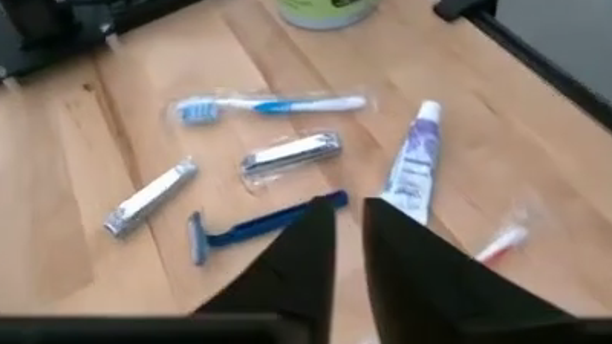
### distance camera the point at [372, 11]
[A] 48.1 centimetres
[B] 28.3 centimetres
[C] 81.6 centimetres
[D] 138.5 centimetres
[A] 48.1 centimetres

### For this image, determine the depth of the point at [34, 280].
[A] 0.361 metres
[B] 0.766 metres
[A] 0.361 metres

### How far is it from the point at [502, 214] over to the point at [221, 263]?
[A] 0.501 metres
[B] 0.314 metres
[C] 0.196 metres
[C] 0.196 metres

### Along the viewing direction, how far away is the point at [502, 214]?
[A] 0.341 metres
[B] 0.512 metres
[A] 0.341 metres

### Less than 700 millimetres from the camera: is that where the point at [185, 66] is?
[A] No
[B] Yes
[B] Yes

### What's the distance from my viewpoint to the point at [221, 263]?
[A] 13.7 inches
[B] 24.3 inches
[A] 13.7 inches

